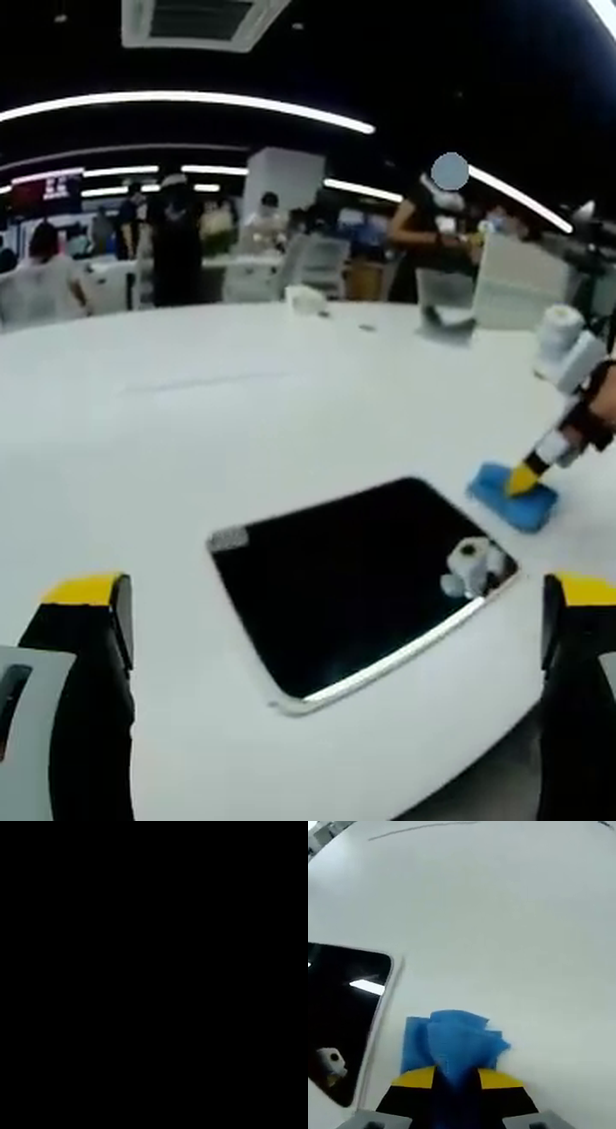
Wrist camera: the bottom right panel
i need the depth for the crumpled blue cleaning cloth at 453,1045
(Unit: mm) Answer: 100 mm
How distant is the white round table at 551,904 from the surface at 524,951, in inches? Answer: 2.8 in
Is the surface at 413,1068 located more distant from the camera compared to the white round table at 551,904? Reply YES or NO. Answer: NO
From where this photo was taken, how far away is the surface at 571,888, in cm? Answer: 17.5 cm
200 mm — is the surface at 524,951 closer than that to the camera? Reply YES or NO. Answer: YES
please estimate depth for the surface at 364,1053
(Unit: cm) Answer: 13.2 cm
